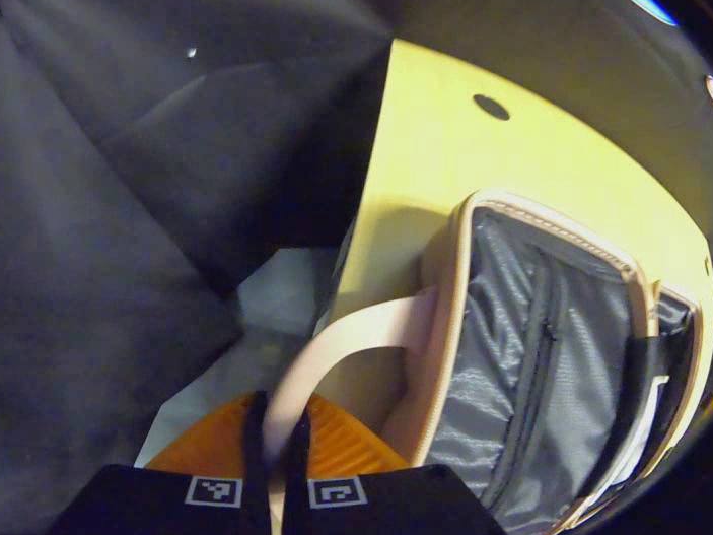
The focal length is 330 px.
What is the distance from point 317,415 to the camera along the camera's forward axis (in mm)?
112

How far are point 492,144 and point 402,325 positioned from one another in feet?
0.954

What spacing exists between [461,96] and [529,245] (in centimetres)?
27.7

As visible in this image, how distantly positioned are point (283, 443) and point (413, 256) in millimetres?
177

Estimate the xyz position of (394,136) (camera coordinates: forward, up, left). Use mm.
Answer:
(296, 142, -42)

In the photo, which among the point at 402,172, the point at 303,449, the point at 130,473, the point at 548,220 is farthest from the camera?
the point at 402,172

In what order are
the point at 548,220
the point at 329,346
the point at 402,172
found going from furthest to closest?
the point at 402,172, the point at 548,220, the point at 329,346

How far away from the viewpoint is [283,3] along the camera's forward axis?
0.258 meters

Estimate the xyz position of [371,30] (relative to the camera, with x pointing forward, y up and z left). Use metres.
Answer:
(0.358, 0.382, -0.047)

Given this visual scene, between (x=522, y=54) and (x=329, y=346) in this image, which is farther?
(x=522, y=54)

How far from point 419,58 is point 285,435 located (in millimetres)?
508

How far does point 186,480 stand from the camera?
54 millimetres

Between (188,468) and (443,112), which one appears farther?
(443,112)

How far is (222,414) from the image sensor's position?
4.05 inches

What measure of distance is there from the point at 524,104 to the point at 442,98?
0.560ft

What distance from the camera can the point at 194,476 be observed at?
5.8 cm

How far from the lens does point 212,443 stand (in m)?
0.082

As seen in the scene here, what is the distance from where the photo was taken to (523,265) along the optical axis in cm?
20.0

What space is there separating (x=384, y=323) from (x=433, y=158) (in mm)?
214

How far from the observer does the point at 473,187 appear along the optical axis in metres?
0.291

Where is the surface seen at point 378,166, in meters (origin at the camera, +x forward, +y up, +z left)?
(0.274, 0.098, -0.022)

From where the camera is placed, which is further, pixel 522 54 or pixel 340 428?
pixel 522 54

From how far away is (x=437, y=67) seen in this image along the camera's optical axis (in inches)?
14.89
